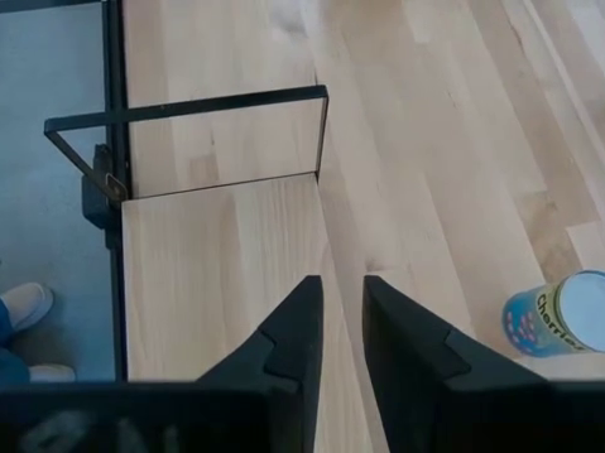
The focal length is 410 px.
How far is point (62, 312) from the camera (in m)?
1.193
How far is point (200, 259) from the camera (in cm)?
39.1
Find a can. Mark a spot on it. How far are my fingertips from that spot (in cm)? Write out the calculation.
Where the fingertips would meet: at (350, 292), depth ≈ 10.9 cm
Can: at (576, 316), depth ≈ 33.2 cm
Ahead = object depth − fingertip depth = 33.2 − 10.9 = 22.3 cm
Right of the fingertips ≈ 20.8 cm
Down from the fingertips ≈ 5.8 cm
Total distance = √(ahead² + right² + down²) = √(22.3² + 20.8² + 5.8²) = 31.0 cm
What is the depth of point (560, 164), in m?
0.490
